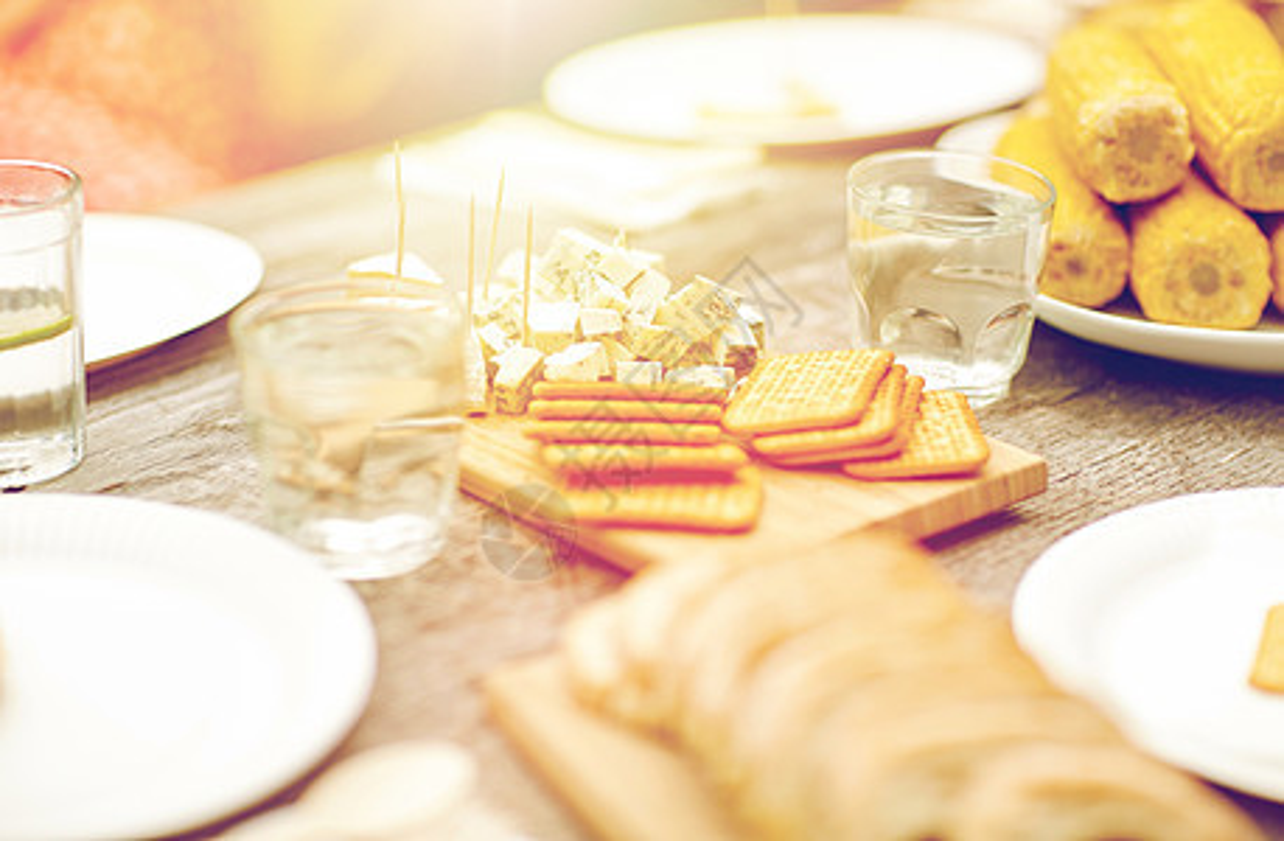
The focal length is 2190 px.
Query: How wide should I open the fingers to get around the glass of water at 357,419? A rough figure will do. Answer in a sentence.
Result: My estimate is 0.06 meters.
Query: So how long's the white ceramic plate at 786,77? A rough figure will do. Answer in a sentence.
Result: My estimate is 0.27 meters.
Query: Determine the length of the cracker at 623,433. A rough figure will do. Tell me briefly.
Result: Best guess, 0.06 meters.
